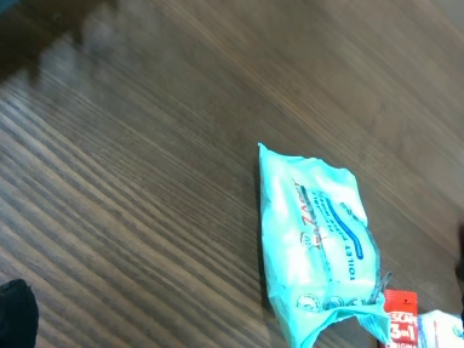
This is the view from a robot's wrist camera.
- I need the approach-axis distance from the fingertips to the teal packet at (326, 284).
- Close to 8.2 cm.
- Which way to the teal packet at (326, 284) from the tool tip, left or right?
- Right, that's it.
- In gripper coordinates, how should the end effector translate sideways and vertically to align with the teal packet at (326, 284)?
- Move 3.5 cm to the right and 7.2 cm down.
